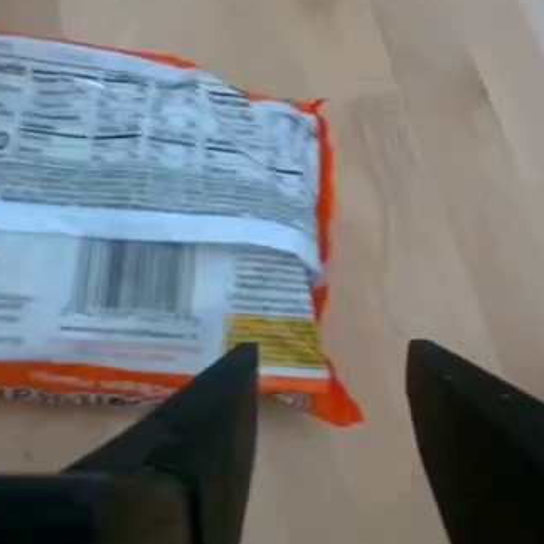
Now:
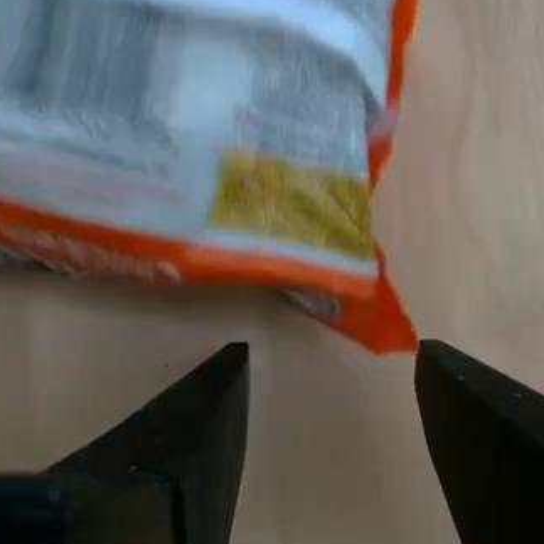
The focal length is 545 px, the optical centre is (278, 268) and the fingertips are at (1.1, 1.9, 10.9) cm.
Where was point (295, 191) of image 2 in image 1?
[271, 334]
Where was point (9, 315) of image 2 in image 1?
[98, 432]
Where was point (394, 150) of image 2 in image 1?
[331, 293]
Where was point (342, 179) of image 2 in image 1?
[298, 322]
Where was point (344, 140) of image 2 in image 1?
[296, 297]
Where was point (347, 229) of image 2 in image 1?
[307, 351]
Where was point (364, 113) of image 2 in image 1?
[306, 277]
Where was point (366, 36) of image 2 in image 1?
[299, 235]
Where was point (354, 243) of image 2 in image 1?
[312, 359]
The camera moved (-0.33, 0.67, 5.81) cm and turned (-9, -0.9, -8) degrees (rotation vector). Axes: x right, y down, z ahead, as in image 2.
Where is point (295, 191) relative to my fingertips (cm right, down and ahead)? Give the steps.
In image 1: (271, 334)
Lens distortion: small
Corrected for the turn = (271, 334) rotated by (9, 0.9, 8) degrees = (276, 247)
Parallax in y = 247 - 191 = 56 px
Pixels from centre = 247 - 268 = -21 px
Depth = (focal length * move down - pixels from centre * move ahead) / parallax = (545 * 0.67 - (-21) * 5.81) / 56 = (365.15 - (-122.01)) / 56 = 487.16 / 56 = 8.7 cm
Right of the camera = (x - centre x) * depth / focal length = (295 - 278) * 8.7 / 545 = 0.3 cm
Down from the camera = (y - centre y) * depth / focal length = (191 - 268) * 8.7 / 545 = -1.2 cm
Offset = (right, down, depth) - fingertips = (0.3, -1.2, 8.7) - (1.1, 1.9, 10.9) = (-0.8, -3.1, -2.2) cm
Is that point where the fingertips would close? no
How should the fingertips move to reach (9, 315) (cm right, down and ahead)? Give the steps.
In image 1: (98, 432)
Lens distortion: small
Corrected for the turn = (98, 432) rotated by (9, 0.9, 8) degrees = (98, 317)
Parallax in x = 98 - 9 = 89 px
Pixels from centre = 98 - 278 = -180 px
Depth = (focal length * move right - pixels from centre * move ahead) / parallax = (545 * (-0.33) - (-180) * 5.81) / 89 = (-179.85 - (-1045.8)) / 89 = 865.95 / 89 = 9.7 cm
Right of the camera = (x - centre x) * depth / focal length = (9 - 278) * 9.7 / 545 = -4.8 cm
Down from the camera = (y - centre y) * depth / focal length = (315 - 268) * 9.7 / 545 = 0.8 cm
Offset = (right, down, depth) - fingertips = (-4.8, 0.8, 9.7) - (1.1, 1.9, 10.9) = (-5.9, -1.1, -1.2) cm
Is that point where the fingertips would close? no
